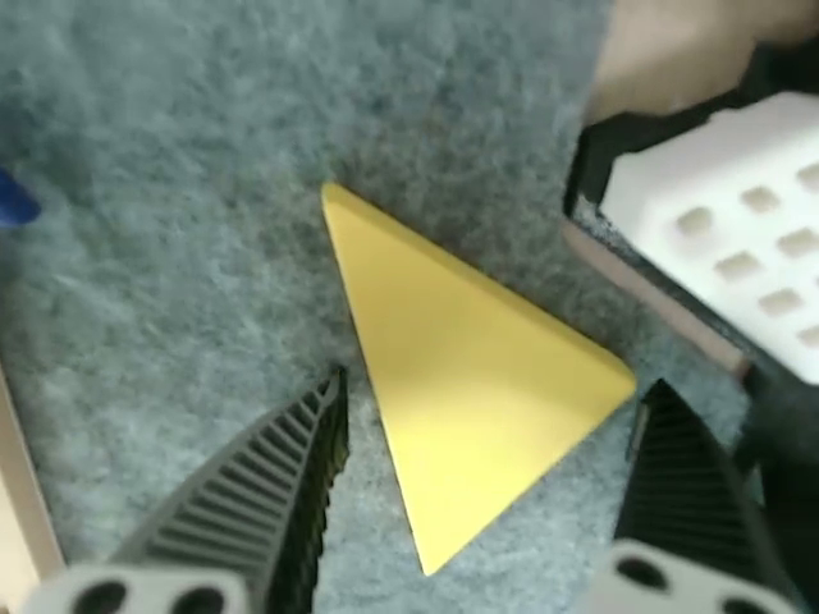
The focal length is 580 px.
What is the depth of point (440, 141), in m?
0.098
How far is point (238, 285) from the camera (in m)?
0.111
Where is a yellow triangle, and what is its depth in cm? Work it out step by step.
Position in the image: (474, 377)
Edge pixels: (370, 381), (568, 326)
Size in the image = sqrt((568 - 370)^2 + (381 - 326)^2) = 205 px
Real size: about 4.0 cm
Distance from the camera = focal length * real size / size in the image = 580 * 4.0 / 205 = 11.3 cm
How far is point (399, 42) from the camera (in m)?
0.090
